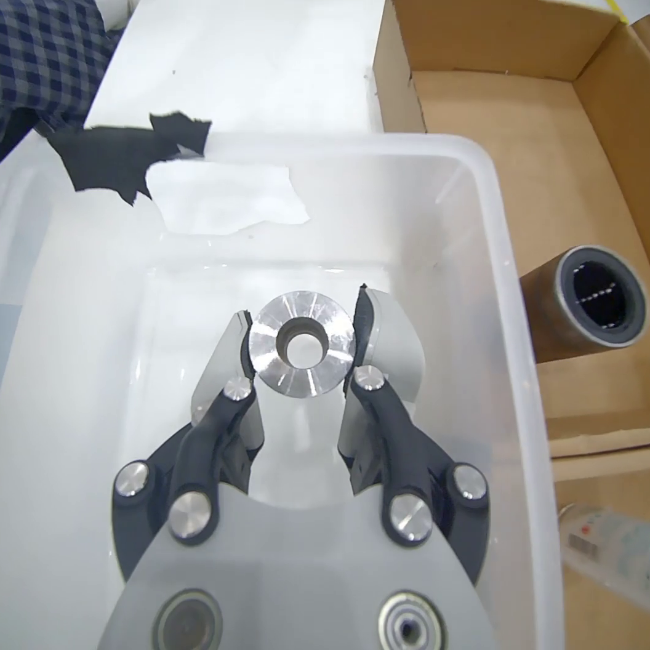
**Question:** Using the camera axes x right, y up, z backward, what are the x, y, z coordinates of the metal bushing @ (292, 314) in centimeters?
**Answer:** (-0.7, 0.1, -11.0)

